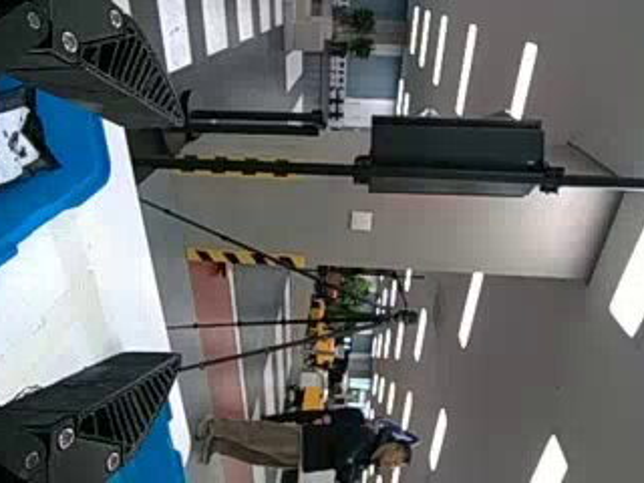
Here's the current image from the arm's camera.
[request] how far away is the spot at (232,91) from the camera in this shot
[meters] Just the number.
[reply] 3.8
[request] how far away is the spot at (143,258) from the camera in this shot
[meters] Just the number.
[reply] 0.8
[request] how far away is the spot at (598,111) from the camera in this shot
[meters] Just the number.
[reply] 2.8
[request] how far away is the spot at (506,411) from the camera in this shot
[meters] Just the number.
[reply] 4.1
[request] how far away is the spot at (600,228) from the camera in this shot
[meters] Just the number.
[reply] 2.6
[request] how far away is the spot at (516,151) from the camera in this shot
[meters] Just the number.
[reply] 1.8
